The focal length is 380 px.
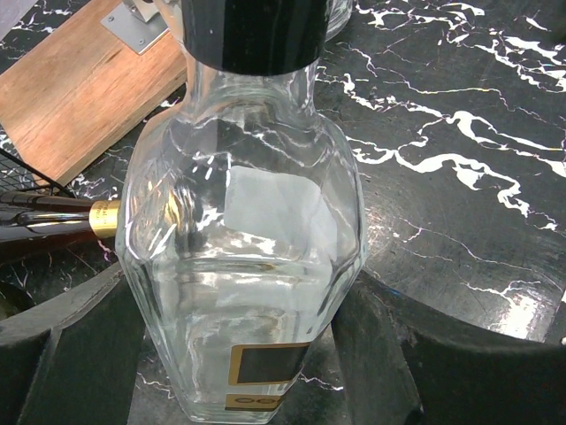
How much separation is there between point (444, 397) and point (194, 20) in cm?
7.9

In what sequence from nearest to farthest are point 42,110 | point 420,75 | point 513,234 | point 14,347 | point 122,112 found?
point 14,347, point 513,234, point 420,75, point 122,112, point 42,110

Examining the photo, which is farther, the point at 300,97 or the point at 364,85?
the point at 364,85

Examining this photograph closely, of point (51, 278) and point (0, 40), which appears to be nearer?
point (51, 278)

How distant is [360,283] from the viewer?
115 millimetres

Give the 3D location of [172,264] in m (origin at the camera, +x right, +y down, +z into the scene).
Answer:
(-0.026, 0.012, 0.088)

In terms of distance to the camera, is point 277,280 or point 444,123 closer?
point 277,280

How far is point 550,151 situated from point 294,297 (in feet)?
0.914

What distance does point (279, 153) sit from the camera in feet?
0.291

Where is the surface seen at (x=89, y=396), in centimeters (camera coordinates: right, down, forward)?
(-4.6, 4.4, 8.6)

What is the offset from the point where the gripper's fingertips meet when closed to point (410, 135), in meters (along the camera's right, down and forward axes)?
(0.119, -0.081, 0.171)

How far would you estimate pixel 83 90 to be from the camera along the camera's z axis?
1.333ft

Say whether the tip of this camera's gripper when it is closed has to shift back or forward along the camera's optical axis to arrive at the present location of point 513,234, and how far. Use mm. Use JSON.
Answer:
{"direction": "forward", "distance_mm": 125}

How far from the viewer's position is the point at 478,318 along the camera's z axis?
0.256 meters

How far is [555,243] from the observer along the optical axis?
0.266 metres

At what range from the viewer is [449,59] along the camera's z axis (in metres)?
0.342

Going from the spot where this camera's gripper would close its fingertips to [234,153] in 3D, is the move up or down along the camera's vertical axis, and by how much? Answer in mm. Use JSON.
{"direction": "up", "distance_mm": 32}

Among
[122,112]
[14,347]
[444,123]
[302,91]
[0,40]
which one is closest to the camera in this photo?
[14,347]

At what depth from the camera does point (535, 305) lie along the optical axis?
0.831ft

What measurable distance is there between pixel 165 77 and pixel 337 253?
35.5 centimetres

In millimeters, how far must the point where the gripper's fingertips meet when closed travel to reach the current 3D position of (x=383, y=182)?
189

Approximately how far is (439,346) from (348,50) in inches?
13.80

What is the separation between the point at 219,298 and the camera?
0.308ft

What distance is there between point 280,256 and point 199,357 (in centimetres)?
4.6

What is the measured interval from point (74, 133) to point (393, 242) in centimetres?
33.1

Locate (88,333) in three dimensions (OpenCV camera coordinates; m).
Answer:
(-0.046, 0.029, 0.086)

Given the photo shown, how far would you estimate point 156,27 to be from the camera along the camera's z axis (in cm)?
41.9
